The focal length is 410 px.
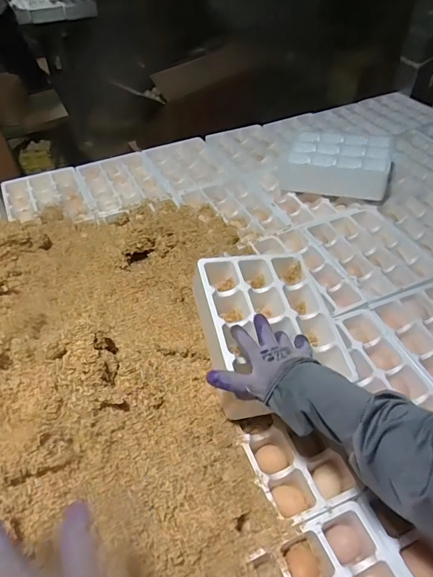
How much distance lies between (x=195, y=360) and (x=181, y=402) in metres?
0.08

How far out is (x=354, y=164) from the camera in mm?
903

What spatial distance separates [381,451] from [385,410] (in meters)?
0.04

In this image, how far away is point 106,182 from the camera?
1.02m

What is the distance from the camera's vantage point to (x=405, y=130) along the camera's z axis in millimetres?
1098

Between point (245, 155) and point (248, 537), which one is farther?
point (245, 155)

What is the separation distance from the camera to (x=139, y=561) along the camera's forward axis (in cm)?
41.8

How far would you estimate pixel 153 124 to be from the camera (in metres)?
1.88

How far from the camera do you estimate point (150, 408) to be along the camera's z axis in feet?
1.74

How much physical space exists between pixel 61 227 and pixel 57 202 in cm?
11.1

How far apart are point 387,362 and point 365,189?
427 mm

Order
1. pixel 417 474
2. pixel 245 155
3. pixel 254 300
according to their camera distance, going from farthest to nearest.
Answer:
pixel 245 155
pixel 254 300
pixel 417 474

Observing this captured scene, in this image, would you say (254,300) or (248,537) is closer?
(248,537)

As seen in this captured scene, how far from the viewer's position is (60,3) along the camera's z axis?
85.15 inches

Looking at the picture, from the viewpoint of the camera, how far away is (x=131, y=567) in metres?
0.41

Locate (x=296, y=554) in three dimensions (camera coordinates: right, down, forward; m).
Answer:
(0.096, 0.322, 0.492)

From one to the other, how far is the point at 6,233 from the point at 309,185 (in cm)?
65.6

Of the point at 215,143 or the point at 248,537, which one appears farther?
the point at 215,143

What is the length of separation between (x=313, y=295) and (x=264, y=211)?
349mm

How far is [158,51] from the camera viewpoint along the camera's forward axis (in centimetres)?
221.2

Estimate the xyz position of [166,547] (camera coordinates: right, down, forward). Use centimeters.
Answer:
(-5.4, 28.0, 44.0)

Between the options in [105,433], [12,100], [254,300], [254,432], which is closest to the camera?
[105,433]

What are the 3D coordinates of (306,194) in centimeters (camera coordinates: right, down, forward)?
(21.3, -22.4, 96.5)
